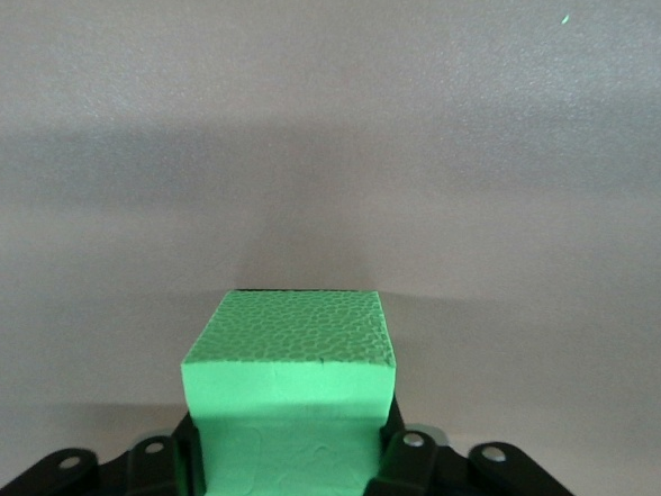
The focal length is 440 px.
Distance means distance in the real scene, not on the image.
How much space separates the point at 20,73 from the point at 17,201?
0.05 m

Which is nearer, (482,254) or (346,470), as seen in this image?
(346,470)

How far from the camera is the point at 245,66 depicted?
0.501ft

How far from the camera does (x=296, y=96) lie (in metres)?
0.15

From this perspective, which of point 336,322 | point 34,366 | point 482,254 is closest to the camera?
point 336,322

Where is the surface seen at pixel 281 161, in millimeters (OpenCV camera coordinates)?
(-18, -32, 161)

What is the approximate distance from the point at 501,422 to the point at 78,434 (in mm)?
192

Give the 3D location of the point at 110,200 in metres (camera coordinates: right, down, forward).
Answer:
(-0.086, -0.019, 0.169)

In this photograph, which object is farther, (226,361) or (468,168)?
(468,168)

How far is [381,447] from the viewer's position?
0.12 m

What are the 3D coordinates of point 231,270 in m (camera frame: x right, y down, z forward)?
(-0.040, 0.009, 0.174)

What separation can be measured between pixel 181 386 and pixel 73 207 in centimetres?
8.8

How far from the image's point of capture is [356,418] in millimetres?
122

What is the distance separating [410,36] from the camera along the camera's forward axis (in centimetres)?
14.7

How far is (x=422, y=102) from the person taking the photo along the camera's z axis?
0.500ft

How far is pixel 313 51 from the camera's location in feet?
0.49

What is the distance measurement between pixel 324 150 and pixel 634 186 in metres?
0.11

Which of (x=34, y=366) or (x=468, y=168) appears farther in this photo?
(x=34, y=366)

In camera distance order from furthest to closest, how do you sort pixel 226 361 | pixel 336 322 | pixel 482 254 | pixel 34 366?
1. pixel 34 366
2. pixel 482 254
3. pixel 336 322
4. pixel 226 361

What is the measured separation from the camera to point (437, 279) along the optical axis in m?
0.17

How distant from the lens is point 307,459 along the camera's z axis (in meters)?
0.12

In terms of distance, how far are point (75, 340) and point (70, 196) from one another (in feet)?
0.21

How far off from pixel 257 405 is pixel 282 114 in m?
0.10
